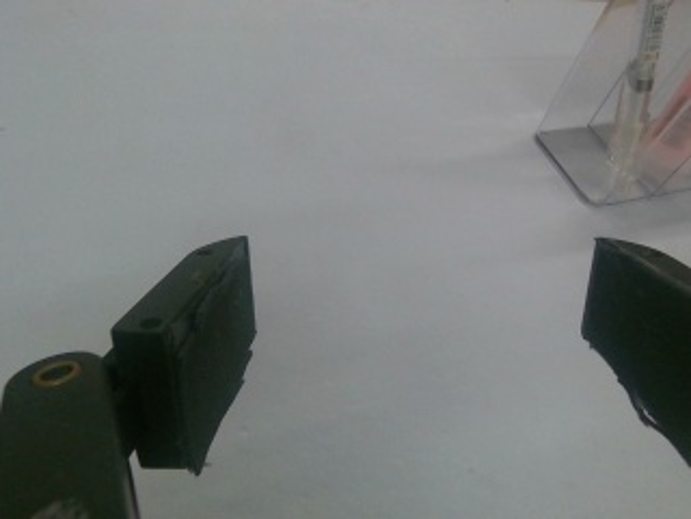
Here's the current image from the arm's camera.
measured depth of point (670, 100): 20.1 cm.
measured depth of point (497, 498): 14.5 cm.
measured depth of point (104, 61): 24.3 cm.
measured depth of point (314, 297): 17.9 cm.
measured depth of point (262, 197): 20.4 cm.
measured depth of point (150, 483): 13.6 cm.
